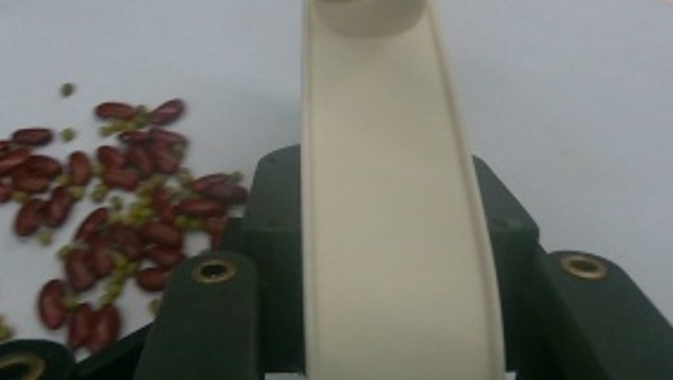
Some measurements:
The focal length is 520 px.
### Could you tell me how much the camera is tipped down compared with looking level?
52 deg.

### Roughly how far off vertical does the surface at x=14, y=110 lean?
90 deg.

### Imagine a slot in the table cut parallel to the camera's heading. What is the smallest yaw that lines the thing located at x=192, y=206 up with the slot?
83 deg.

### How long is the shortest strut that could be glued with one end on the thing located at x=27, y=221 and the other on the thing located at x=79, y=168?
12 millimeters.

